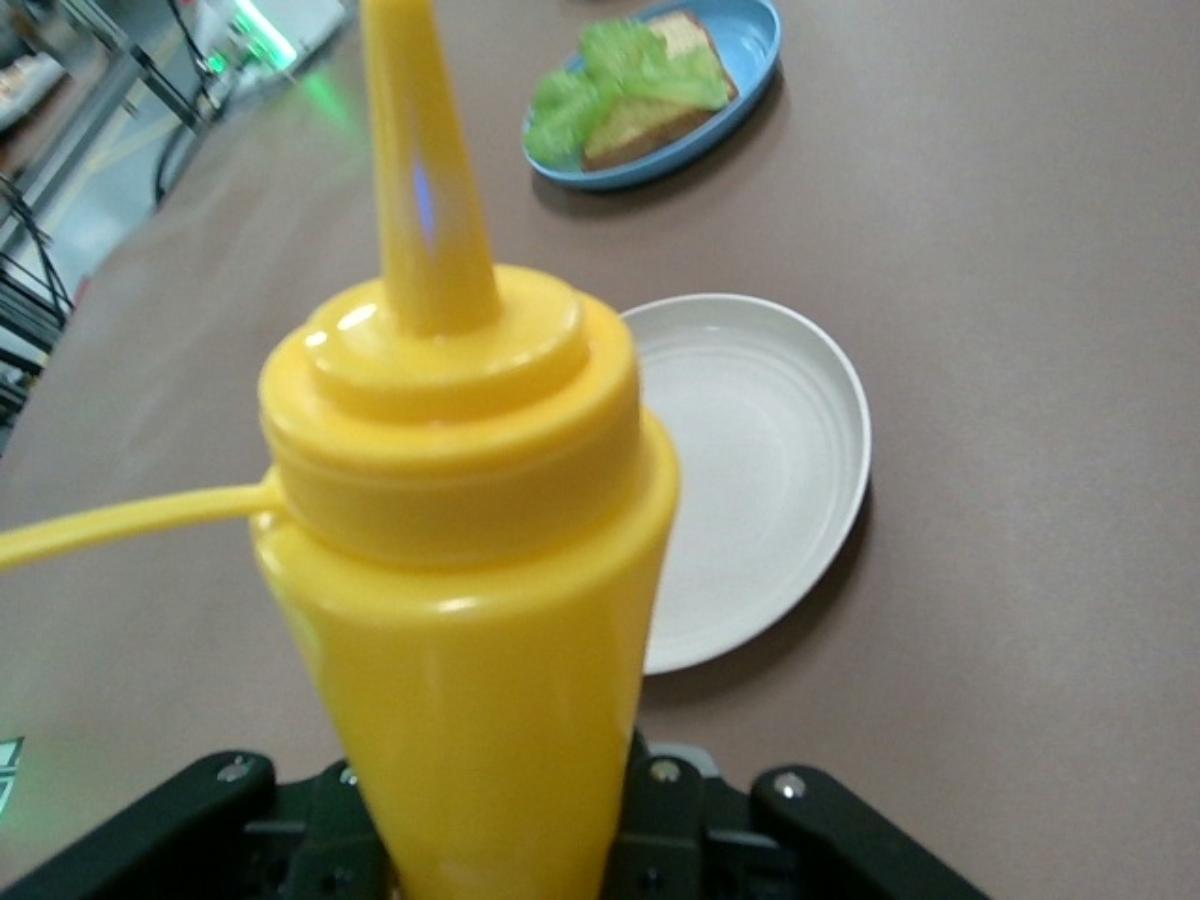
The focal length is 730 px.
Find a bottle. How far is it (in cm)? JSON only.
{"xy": [460, 548], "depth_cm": 6.3}
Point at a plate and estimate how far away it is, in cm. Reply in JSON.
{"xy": [756, 394], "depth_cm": 35.3}
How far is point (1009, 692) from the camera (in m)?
0.249
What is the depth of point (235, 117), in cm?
98.4
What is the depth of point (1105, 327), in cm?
30.2
